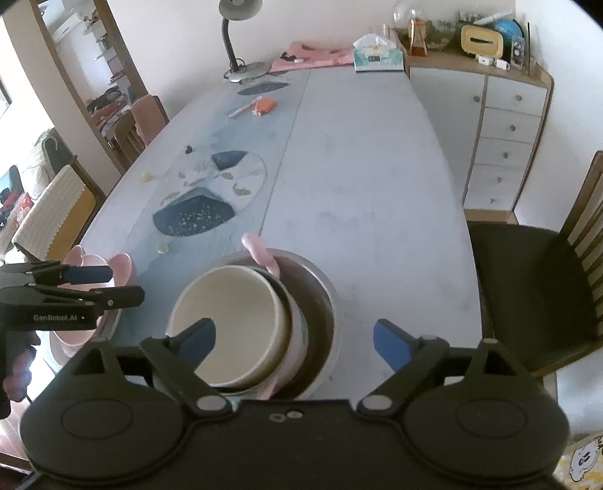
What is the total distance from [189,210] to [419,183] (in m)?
0.407

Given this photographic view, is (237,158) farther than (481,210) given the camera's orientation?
No

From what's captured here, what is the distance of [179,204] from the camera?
0.513 m

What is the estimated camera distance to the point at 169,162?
0.636 m

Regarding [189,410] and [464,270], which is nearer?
[189,410]

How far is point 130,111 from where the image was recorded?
1.093m

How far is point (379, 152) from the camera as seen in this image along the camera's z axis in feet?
1.567

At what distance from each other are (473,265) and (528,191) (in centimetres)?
109.4

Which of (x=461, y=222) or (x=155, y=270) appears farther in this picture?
(x=155, y=270)

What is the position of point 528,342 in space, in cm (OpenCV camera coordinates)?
(56.7, 20.8, 48.6)

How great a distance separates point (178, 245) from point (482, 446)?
1.552ft

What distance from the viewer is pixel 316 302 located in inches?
11.06

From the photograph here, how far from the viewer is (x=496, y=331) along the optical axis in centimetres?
52.6

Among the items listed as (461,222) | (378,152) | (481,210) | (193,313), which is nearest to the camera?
(193,313)

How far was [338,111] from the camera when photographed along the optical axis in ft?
1.975

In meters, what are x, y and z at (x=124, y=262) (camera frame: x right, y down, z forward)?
(-0.258, 0.008, 0.366)

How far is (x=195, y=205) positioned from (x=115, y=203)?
0.936 feet

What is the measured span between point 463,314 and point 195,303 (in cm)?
29.2

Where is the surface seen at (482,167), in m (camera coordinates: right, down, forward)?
(0.797, -0.383, 0.963)

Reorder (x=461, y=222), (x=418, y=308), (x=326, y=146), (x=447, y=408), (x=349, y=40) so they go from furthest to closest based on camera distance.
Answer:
(x=349, y=40)
(x=326, y=146)
(x=461, y=222)
(x=418, y=308)
(x=447, y=408)

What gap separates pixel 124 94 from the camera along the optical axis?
8.382ft

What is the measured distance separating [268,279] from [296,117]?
0.522 metres

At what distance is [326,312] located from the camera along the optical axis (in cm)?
26.9
